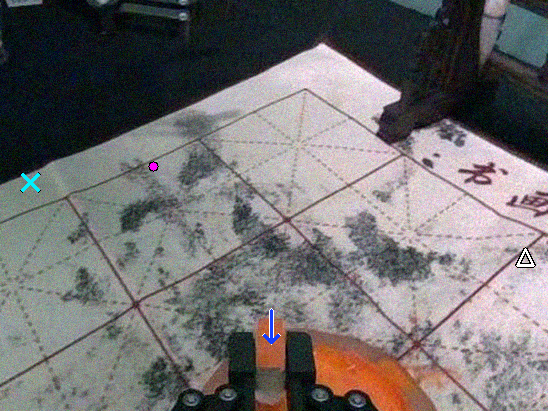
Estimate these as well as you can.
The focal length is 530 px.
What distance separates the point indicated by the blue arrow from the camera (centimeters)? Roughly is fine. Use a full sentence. From the lens, the point indicated by the blue arrow is about 16cm away.
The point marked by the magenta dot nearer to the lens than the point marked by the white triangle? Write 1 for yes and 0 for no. 0
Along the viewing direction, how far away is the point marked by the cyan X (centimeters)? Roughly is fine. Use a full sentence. The point marked by the cyan X sits 34cm from the camera.
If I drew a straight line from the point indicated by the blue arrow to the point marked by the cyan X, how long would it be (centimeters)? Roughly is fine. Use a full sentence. As the crow flies, the point indicated by the blue arrow to the point marked by the cyan X is 24cm.
